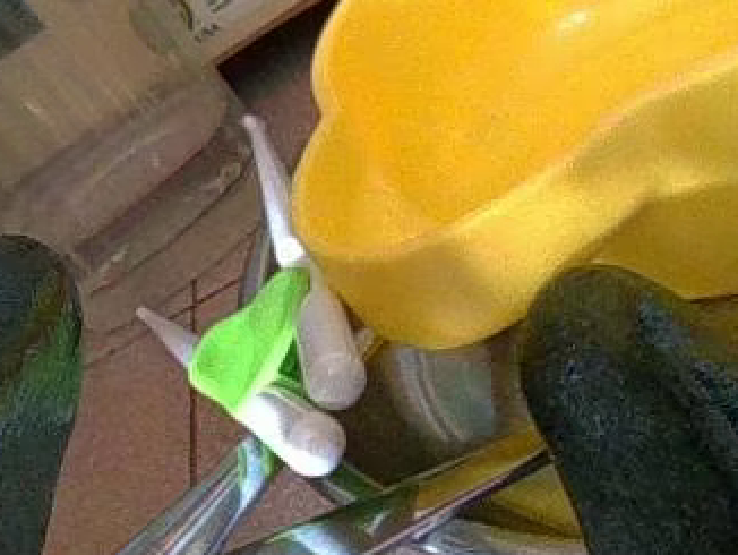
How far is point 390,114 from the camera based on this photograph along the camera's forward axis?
17.4 cm

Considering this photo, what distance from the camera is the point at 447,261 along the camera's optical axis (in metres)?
0.11

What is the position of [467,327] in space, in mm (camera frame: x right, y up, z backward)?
(12, -6, -117)

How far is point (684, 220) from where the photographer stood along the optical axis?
0.397 feet

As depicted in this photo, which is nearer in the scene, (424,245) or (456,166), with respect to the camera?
(424,245)

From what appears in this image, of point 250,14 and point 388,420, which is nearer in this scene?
point 388,420

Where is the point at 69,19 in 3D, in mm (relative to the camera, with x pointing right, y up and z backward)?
(-86, 75, -254)

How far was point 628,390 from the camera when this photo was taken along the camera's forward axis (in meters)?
0.09

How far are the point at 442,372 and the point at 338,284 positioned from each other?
0.073 feet

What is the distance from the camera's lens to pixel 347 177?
14.8 centimetres

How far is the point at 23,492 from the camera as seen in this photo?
79 millimetres

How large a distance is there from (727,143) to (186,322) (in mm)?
163

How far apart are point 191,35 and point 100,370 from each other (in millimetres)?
107

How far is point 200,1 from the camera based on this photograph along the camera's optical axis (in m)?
0.28

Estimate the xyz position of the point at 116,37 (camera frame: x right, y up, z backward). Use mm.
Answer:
(-74, 71, -263)

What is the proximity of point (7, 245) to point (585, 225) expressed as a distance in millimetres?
66

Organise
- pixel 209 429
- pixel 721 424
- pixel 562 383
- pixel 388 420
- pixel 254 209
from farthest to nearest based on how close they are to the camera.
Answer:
1. pixel 254 209
2. pixel 209 429
3. pixel 388 420
4. pixel 562 383
5. pixel 721 424

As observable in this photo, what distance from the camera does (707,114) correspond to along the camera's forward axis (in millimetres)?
108

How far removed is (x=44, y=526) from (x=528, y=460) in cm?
6.4

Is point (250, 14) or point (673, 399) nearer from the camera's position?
point (673, 399)

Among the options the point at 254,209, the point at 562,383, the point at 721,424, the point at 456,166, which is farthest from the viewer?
the point at 254,209

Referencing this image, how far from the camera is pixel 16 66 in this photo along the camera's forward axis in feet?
0.82

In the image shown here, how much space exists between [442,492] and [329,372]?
2.4cm
